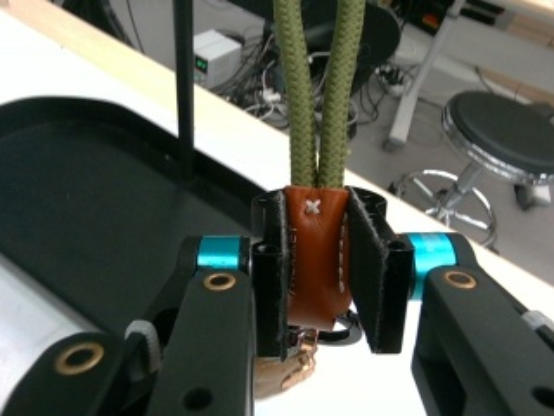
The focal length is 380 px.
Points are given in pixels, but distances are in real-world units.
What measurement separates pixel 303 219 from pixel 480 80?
104.18 inches

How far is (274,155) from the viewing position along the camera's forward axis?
0.394 m

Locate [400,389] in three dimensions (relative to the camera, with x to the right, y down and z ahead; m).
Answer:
(0.083, 0.122, 0.252)

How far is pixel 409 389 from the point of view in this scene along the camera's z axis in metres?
0.253

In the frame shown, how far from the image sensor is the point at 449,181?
1.545 metres

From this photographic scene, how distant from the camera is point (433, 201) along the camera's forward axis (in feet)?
4.619

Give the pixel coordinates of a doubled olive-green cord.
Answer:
(336,106)

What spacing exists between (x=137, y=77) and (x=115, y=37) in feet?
3.173

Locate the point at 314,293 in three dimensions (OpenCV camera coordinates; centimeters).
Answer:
(1.0, 2.4, 10.6)

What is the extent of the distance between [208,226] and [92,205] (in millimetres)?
91

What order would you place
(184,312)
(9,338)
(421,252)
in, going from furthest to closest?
(9,338) → (421,252) → (184,312)

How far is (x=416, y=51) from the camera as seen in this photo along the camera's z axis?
7.694 feet

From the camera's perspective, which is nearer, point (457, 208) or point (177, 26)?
point (177, 26)

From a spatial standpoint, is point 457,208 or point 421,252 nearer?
point 421,252

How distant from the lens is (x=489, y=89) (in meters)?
2.231

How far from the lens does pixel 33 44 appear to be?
419 millimetres

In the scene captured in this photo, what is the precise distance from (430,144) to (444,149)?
0.067 meters

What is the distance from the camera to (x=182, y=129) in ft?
0.918
